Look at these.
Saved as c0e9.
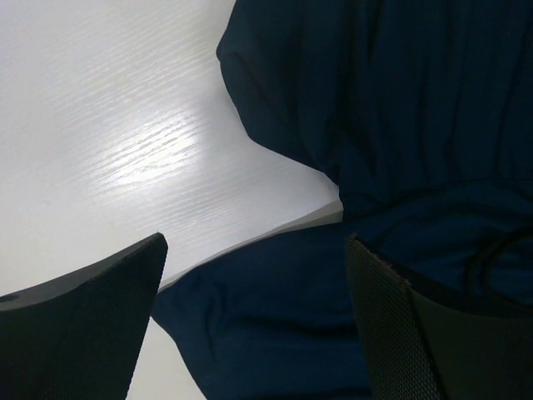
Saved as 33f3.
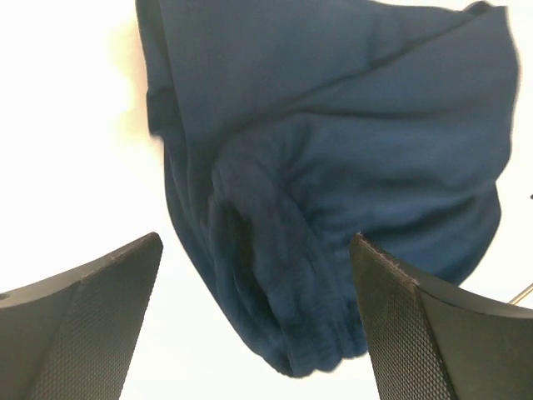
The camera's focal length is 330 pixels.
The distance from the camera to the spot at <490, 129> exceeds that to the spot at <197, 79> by 0.068 m.
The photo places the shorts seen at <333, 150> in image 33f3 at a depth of 0.198 m.
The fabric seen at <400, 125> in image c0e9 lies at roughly 0.233 m from the camera.
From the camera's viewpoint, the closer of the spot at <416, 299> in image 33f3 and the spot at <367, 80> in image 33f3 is the spot at <416, 299> in image 33f3.
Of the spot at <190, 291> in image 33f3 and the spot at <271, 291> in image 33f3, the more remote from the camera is the spot at <190, 291> in image 33f3.
